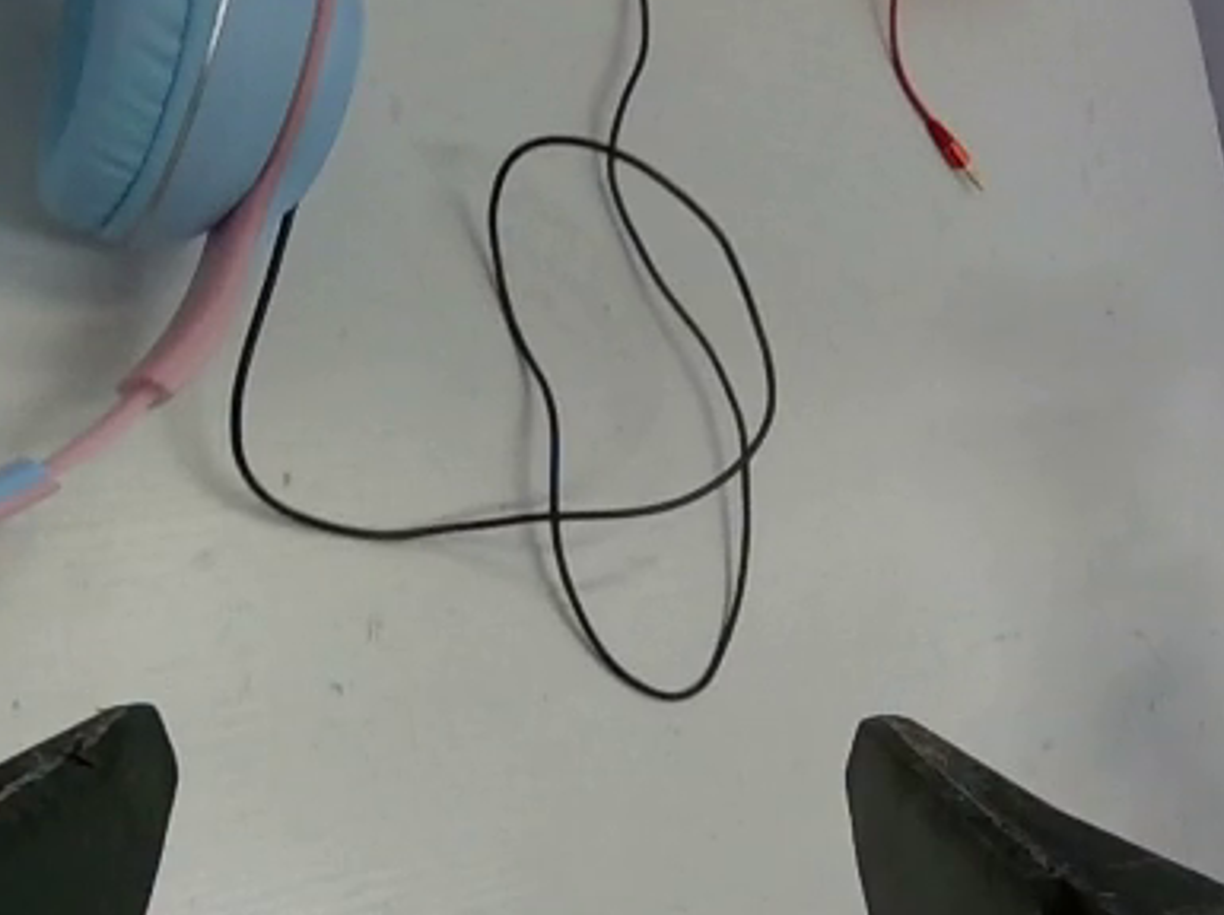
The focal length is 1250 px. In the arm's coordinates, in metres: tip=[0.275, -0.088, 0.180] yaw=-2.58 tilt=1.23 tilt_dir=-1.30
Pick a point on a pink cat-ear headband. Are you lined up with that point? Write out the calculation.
Pink cat-ear headband: at (208, 49)
Going straight down, the gripper lands at: (54, 813)
Offset right in the picture: about -0.011 m (as if seen from straight overhead; perspective puts the point's pixel right of the landing spot)
Offset up in the picture: about 0.140 m
Picture right, in the arm's axes = (cos(yaw), sin(yaw)) = (cos(-2.58), sin(-2.58)) = (-0.846, -0.533)
Picture up, in the arm's axes = (-sin(yaw), cos(yaw)) = (0.533, -0.846)
Move = offset right * picture right + offset up * picture up = -0.011 * (-0.846, -0.533) + 0.140 * (0.533, -0.846) = (0.084, -0.113) m
Goal = tip + move = (0.275, -0.088) + (0.084, -0.113) = (0.359, -0.201) m
Length of the move = sqrt(0.084^2 + (-0.113)^2) = 0.141 m
Lined up (within 0.02 m)? 0.141 >= 0.02, so no
